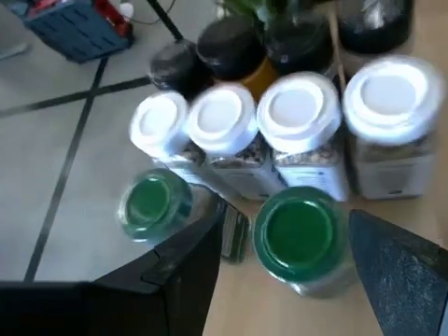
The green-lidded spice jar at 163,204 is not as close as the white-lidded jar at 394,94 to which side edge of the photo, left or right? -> Right
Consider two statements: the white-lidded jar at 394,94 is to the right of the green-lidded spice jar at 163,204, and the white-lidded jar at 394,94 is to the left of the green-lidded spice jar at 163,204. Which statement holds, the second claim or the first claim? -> The first claim
